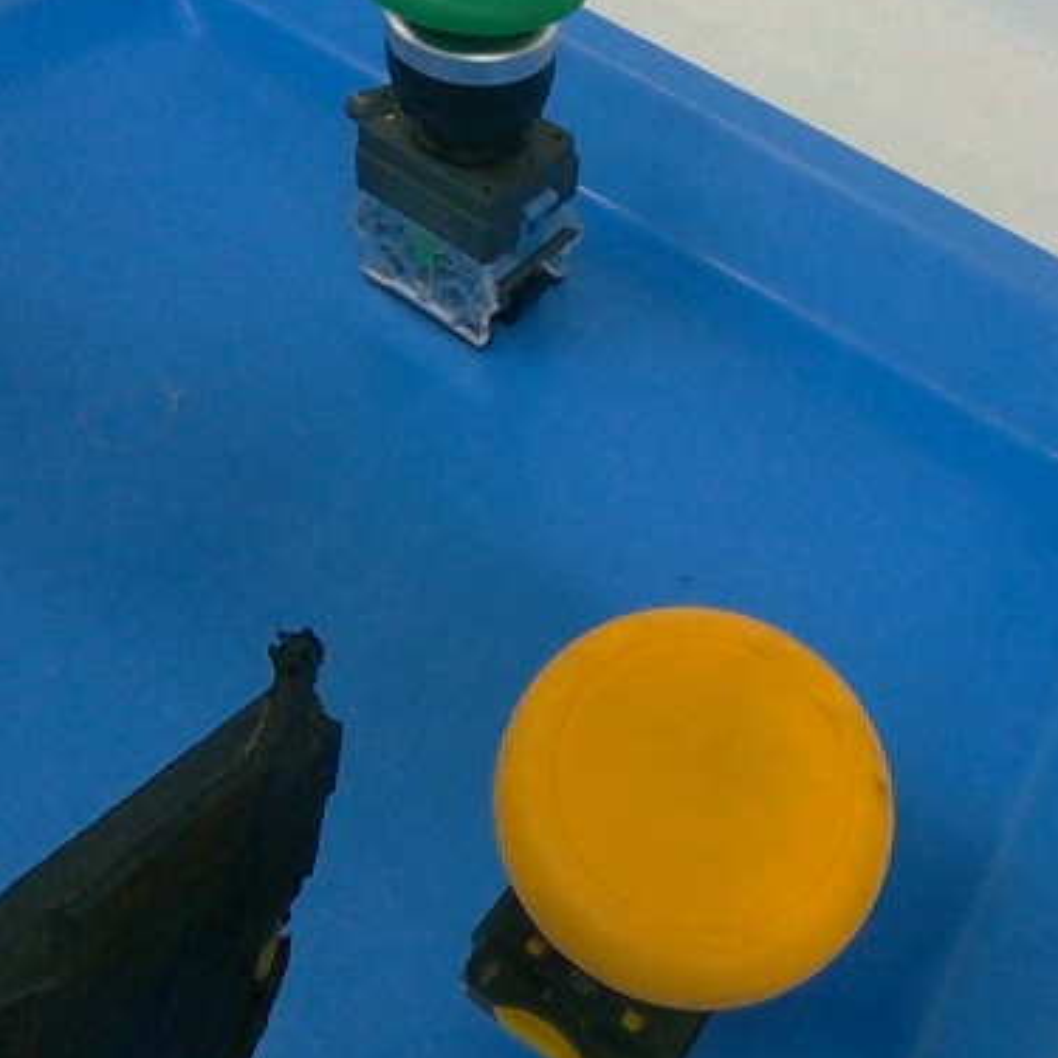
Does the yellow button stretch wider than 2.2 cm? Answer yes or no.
yes
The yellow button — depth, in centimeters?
roughly 10.2 cm
